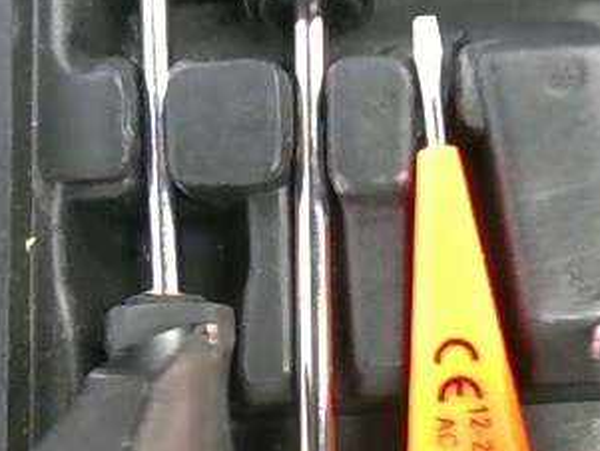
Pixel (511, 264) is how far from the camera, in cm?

About 10.7 centimeters from the camera.

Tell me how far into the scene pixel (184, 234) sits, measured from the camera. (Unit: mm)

Close to 121 millimeters.

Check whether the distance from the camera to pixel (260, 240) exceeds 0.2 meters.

No.

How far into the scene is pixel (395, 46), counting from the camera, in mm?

Roughly 133 millimeters.

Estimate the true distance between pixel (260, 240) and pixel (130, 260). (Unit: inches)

That's roughly 0.8 inches.

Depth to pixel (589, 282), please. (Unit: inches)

Pixel (589, 282) sits about 4.1 inches away.

